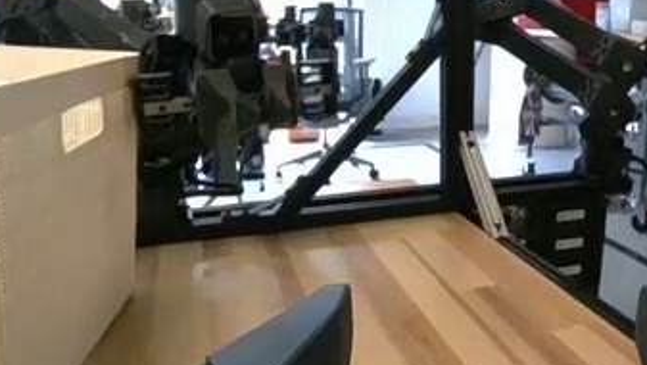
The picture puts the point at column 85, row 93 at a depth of 46 cm.
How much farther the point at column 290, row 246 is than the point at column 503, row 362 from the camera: 27 cm.
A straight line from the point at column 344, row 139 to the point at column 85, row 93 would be 37 cm long.
